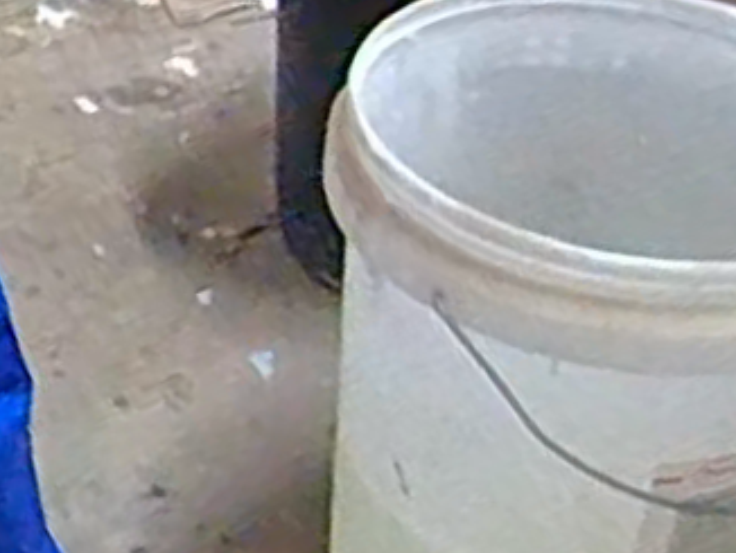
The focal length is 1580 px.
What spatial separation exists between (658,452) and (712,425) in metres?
0.030

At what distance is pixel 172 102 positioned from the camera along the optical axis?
1.561 meters

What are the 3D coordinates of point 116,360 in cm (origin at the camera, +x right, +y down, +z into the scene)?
(-19.1, 6.3, 120.3)

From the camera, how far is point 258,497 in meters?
1.100

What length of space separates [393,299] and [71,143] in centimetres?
74.5

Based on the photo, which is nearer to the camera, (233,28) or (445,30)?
(445,30)

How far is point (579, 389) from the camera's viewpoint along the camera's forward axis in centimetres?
76.5

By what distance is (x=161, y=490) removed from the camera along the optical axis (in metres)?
1.105

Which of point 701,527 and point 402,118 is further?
point 402,118

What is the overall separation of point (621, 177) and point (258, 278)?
0.424 m

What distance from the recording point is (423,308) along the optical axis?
0.784 metres

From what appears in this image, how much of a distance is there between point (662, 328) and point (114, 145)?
0.849m

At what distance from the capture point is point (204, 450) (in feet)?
3.729

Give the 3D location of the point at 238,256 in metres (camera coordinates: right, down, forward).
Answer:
(-0.110, -0.017, 1.344)

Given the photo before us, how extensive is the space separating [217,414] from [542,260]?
485 millimetres

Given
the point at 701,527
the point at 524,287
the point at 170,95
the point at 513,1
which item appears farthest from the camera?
the point at 170,95

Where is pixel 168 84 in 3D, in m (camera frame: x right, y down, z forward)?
(-0.202, -0.194, 1.585)

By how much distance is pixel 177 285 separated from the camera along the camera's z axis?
4.259 feet

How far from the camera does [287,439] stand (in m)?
1.140

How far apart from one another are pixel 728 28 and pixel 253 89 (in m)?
0.709

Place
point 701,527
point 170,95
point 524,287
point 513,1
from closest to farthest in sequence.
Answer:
point 524,287 → point 701,527 → point 513,1 → point 170,95

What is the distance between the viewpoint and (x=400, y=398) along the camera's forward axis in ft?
2.789
